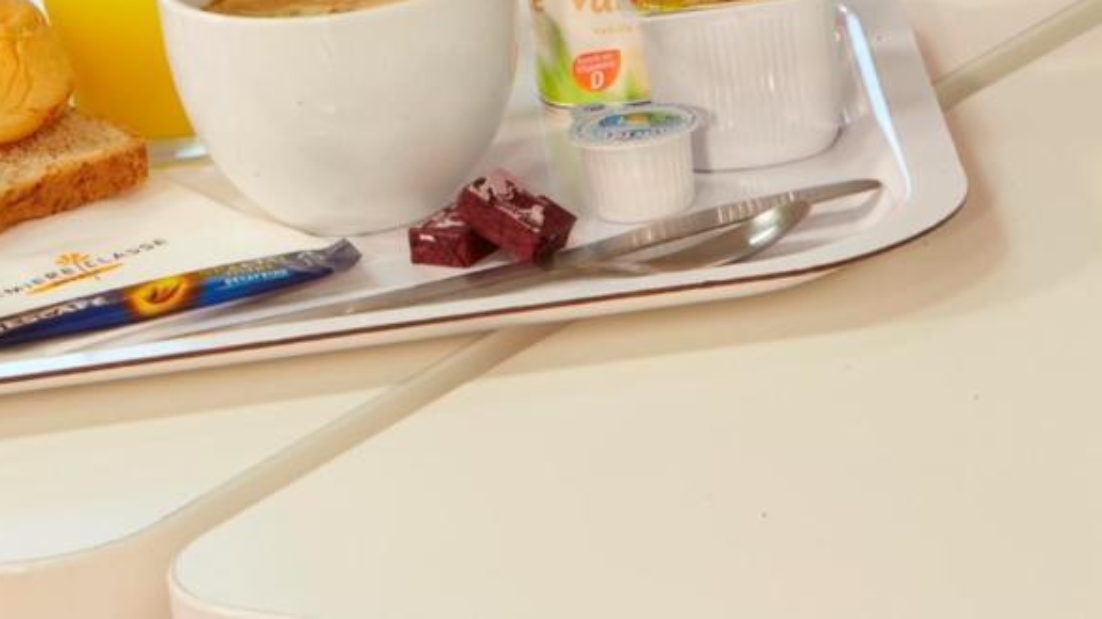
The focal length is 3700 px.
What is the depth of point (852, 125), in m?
1.168
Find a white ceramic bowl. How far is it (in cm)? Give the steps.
Position in the image: (348, 70)
Edges: (173, 85), (514, 51)
Size in pixels = √((514 - 173)² + (85 - 51)²) = 343 px
Actual size ≈ 10.3 cm
Distance from the camera = focal length × actual size / size in pixels = 3700 × 10.3 / 343 = 111.1 cm
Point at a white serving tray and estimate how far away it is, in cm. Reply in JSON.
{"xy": [204, 339], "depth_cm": 107.1}
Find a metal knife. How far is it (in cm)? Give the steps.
Position in the image: (565, 260)
Edges: (219, 328), (877, 185)
Size in pixels = √((877 - 219)² + (328 - 185)²) = 673 px
Actual size ≈ 19.8 cm
Distance from the camera = focal length × actual size / size in pixels = 3700 × 19.8 / 673 = 108.9 cm
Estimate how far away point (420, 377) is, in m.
1.062
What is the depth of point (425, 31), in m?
1.114
